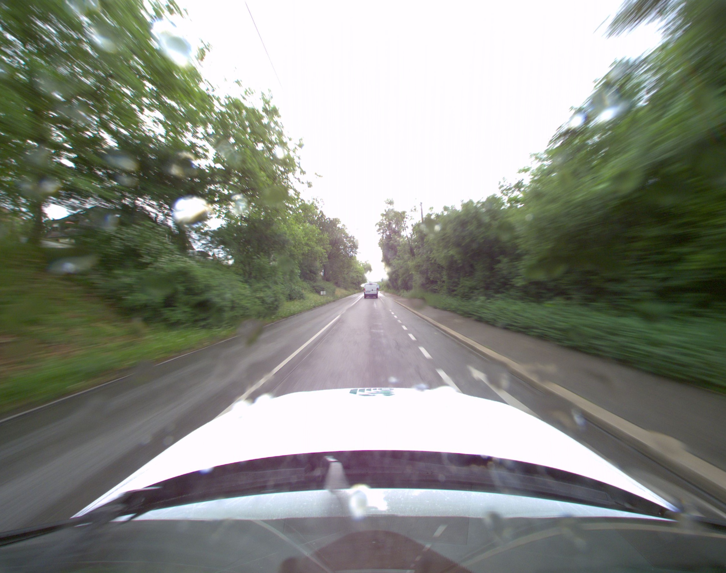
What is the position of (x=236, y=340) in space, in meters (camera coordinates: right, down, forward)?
(-4.55, 1.91, 9.39)

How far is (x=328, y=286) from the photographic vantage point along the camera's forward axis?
1521 inches

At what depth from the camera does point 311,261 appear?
43157 millimetres

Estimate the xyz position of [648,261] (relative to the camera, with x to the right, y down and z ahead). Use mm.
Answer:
(5691, -475, 5519)

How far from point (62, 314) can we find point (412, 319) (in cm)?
1188

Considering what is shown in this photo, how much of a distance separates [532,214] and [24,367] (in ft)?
35.6

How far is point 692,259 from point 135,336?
12.5 metres

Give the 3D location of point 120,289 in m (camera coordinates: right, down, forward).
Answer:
(-8.18, 0.16, 8.98)

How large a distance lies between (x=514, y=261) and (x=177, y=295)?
11.6m

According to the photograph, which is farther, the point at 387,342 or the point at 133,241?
the point at 133,241

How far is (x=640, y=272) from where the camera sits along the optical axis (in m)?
5.37

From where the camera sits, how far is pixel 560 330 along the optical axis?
19.9ft

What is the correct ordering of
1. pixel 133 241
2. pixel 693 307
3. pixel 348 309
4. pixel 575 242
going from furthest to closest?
pixel 348 309 > pixel 133 241 > pixel 575 242 > pixel 693 307

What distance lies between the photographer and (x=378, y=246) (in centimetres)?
5094

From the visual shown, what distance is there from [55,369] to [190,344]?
123 inches

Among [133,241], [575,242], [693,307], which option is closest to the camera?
[693,307]

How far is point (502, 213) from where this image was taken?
10.4 metres

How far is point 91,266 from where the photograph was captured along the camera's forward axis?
30.9ft

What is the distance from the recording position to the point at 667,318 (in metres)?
5.04

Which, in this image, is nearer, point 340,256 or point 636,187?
point 636,187

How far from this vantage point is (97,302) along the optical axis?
778cm

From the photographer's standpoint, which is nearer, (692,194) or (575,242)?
(692,194)

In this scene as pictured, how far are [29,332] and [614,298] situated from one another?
44.3 ft
